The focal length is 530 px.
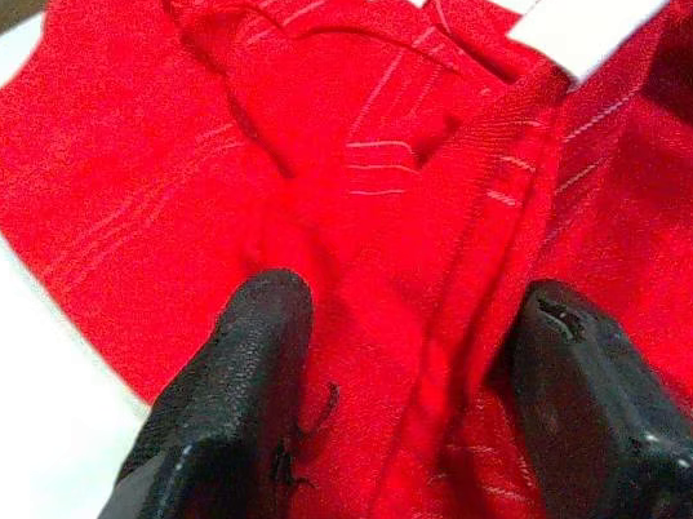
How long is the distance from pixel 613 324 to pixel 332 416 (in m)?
0.044

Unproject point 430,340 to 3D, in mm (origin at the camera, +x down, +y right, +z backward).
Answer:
(13, 14, -86)

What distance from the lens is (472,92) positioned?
0.159m

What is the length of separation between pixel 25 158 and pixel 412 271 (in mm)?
217

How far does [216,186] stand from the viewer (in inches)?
7.42

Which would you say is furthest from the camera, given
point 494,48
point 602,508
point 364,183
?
point 494,48

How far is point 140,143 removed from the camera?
0.220 m

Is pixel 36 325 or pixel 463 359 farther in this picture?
pixel 36 325

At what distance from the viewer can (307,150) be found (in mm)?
168

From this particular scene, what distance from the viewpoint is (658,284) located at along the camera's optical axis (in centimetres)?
10.3

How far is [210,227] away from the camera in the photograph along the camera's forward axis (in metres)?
0.177

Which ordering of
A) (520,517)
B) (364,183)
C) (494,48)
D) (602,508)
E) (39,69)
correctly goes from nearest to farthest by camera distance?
(602,508) < (520,517) < (364,183) < (494,48) < (39,69)

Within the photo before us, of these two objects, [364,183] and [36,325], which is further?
[36,325]

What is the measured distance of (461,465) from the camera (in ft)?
0.303

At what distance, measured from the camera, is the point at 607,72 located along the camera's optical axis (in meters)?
0.085

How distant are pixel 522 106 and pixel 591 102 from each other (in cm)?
1.5

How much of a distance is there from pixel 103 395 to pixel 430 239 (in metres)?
0.124

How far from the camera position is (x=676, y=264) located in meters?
0.105

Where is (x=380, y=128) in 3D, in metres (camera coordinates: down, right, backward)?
(-0.039, 0.010, -0.155)

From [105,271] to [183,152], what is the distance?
0.057m

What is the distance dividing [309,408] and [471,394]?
27 millimetres

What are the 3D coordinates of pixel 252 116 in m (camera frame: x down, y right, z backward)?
(-0.053, -0.035, -0.194)

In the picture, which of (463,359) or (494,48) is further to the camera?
(494,48)
